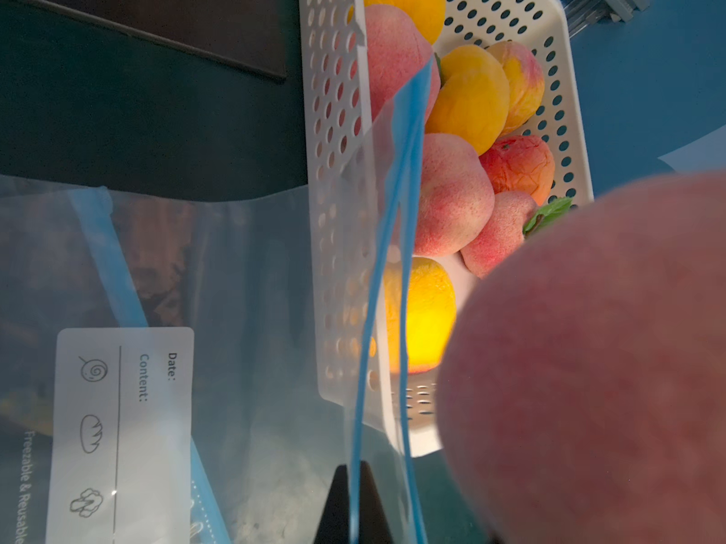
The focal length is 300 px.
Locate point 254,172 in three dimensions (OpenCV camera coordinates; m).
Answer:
(-0.066, -0.055, 0.186)

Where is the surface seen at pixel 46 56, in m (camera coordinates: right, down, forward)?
(-0.144, -0.092, 0.140)

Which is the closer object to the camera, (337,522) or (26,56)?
(337,522)

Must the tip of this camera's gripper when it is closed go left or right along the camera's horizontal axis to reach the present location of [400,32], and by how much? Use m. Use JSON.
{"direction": "right", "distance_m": 0.025}

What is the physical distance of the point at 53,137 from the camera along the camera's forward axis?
13.6 cm

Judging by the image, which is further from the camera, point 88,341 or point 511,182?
point 511,182

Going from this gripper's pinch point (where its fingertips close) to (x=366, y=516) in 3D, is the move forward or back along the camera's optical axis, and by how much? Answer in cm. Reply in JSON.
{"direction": "back", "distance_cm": 2.5}

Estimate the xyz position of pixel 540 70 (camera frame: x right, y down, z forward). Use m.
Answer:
(0.157, -0.166, 0.291)

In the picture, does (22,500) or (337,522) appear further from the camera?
(22,500)

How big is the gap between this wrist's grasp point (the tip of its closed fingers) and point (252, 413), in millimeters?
93

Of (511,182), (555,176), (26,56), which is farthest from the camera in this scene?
(555,176)

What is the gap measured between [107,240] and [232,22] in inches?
5.65

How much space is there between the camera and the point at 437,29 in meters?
0.233

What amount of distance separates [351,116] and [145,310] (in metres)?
0.134

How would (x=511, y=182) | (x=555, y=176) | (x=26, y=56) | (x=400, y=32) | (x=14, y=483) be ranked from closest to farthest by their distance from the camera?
1. (x=14, y=483)
2. (x=26, y=56)
3. (x=400, y=32)
4. (x=511, y=182)
5. (x=555, y=176)

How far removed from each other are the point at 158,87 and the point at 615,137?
592 mm

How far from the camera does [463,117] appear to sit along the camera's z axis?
9.20 inches

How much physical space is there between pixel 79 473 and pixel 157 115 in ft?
0.533

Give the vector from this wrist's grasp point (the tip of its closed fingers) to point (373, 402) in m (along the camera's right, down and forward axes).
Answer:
(0.008, -0.004, 0.036)

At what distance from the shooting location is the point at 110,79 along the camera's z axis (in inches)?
6.03

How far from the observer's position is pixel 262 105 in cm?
19.7

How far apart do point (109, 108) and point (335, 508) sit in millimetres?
192

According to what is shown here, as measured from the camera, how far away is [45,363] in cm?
12.0

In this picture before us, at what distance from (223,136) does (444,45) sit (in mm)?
245

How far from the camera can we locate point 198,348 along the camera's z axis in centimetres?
15.3

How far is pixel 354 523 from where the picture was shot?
6.5cm

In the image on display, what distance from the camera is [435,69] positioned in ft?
0.668
